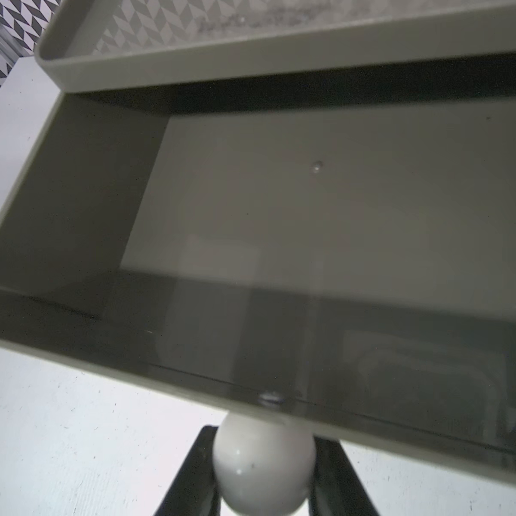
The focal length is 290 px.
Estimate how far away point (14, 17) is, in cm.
51.8
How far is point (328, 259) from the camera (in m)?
0.117
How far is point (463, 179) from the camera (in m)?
0.113
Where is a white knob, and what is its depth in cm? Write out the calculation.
Location: (262, 452)
Edges: (213, 459), (311, 475)
Apparent size = sqrt((311 - 213)^2 + (475 - 459)^2) = 99 px
Physical size: about 2.5 cm
Depth = focal length * physical size / apparent size = 290 * 2.5 / 99 = 7.3 cm
